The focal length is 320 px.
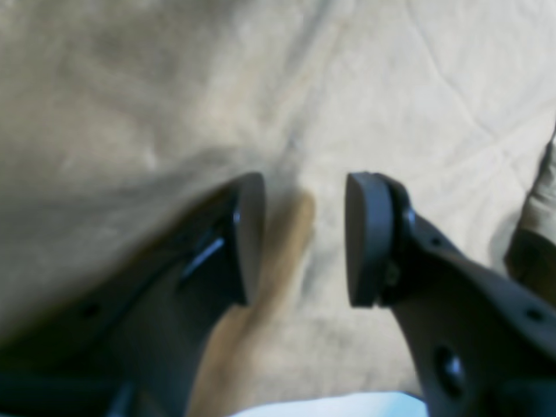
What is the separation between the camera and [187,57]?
0.098 meters

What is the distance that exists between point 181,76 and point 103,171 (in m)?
0.036

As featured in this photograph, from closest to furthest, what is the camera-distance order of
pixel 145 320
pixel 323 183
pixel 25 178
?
1. pixel 145 320
2. pixel 25 178
3. pixel 323 183

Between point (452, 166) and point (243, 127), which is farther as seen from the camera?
point (452, 166)

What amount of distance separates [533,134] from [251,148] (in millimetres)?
216

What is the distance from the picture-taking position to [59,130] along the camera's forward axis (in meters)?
0.089

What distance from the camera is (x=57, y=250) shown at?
9.6cm

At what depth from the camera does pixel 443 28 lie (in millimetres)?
143

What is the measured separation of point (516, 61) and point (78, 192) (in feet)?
0.766

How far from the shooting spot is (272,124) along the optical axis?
116mm

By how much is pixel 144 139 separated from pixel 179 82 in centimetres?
2.0

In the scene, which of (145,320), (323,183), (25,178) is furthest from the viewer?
(323,183)

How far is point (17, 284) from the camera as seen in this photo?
0.093 m

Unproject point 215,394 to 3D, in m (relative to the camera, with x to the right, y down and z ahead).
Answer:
(-0.026, 0.078, 0.135)

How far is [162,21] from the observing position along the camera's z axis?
0.093m

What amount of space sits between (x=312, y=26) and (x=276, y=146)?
0.044 m

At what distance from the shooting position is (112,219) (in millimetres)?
100

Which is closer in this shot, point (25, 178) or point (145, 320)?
point (145, 320)

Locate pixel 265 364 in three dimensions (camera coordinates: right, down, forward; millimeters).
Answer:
(-5, 71, 144)

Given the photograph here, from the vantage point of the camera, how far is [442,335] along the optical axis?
0.070m

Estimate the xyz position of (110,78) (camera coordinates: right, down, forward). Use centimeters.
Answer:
(-4.5, -3.5, 9.1)

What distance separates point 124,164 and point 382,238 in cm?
7.7

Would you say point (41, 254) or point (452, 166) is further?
point (452, 166)
